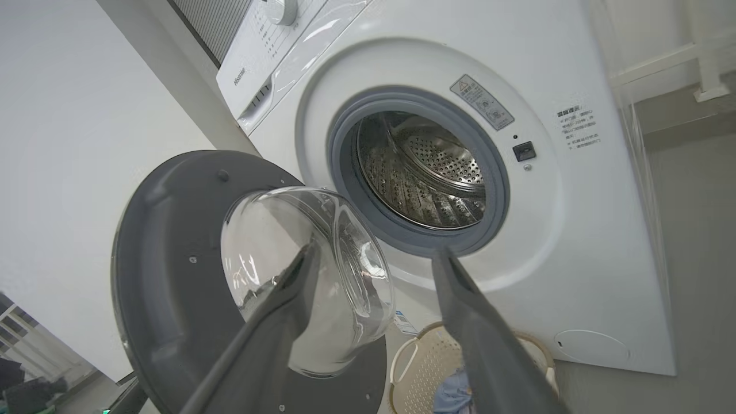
the spot at pixel x=256, y=110 distance to camera:
0.540 meters
proximity winner the spot at pixel x=403, y=228 vs the spot at pixel x=432, y=169:
The spot at pixel x=403, y=228
measured depth of the spot at pixel x=151, y=141:
1.352 meters
sensor-to-spot at pixel x=429, y=181 distance:
0.804 meters
distance camera to the spot at pixel x=642, y=309:
0.363 meters
true distance the spot at pixel x=151, y=141 to the spot at pixel x=642, y=309:
1.786 meters
the spot at pixel x=682, y=241 depth:
0.574 meters
